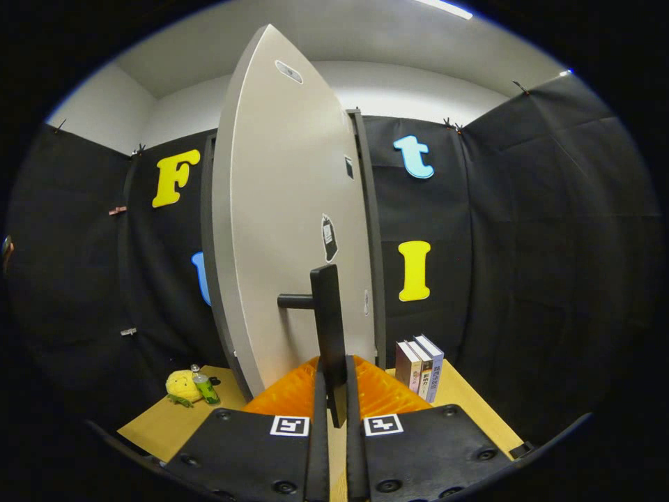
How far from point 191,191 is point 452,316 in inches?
55.59

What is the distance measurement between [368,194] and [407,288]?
702 mm

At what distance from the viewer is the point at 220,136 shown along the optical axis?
112 millimetres

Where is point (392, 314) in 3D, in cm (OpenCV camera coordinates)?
(27.0, 33.8, 99.8)

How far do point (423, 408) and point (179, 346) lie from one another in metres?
1.164

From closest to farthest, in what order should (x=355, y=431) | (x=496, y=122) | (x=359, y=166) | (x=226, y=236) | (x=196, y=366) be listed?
(x=355, y=431) → (x=226, y=236) → (x=359, y=166) → (x=196, y=366) → (x=496, y=122)

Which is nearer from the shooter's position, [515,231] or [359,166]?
[359,166]

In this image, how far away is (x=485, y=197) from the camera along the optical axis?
0.896m

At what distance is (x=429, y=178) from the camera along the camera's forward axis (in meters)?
0.978

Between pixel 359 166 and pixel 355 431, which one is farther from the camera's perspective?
pixel 359 166

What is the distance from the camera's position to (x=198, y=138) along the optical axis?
813 mm

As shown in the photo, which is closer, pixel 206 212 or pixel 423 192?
pixel 206 212

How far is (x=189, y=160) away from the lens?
0.815 meters

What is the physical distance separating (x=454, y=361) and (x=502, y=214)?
0.947 meters

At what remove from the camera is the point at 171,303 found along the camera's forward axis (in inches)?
31.69

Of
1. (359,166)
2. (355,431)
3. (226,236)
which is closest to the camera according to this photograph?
(355,431)

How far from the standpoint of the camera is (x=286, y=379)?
103mm

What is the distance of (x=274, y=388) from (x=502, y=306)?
110.3 centimetres

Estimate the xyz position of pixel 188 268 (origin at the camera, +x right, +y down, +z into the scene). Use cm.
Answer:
(-62.0, 7.6, 82.8)

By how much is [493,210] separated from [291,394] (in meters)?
1.121

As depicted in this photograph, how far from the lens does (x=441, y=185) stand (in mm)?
982

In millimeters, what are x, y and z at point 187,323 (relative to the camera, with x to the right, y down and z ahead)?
(-660, 360, 818)

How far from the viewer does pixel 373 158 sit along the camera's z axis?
3.143ft
